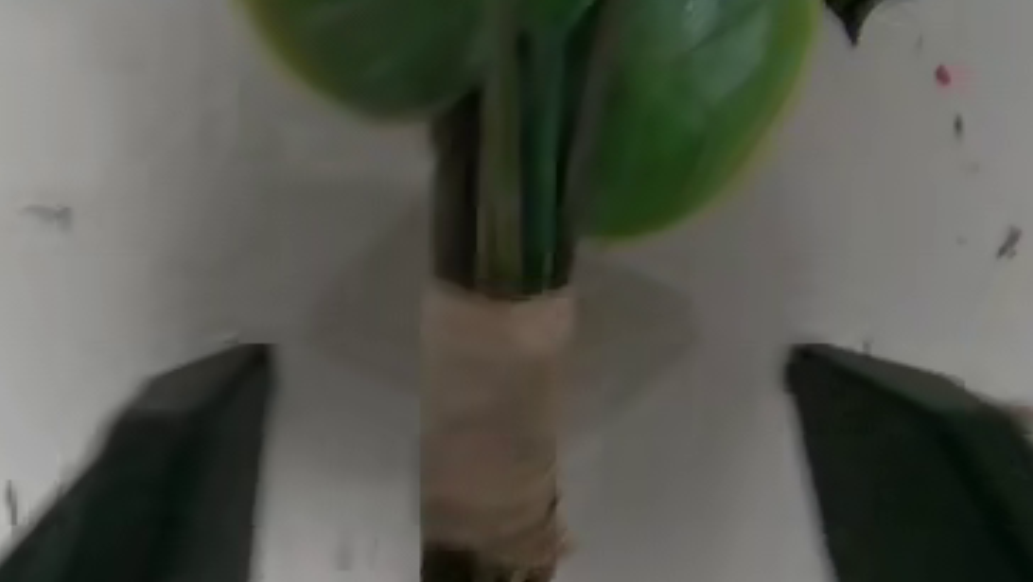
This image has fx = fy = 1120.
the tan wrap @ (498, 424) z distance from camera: 0.092 m.
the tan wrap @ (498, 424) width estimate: 0.012 m.
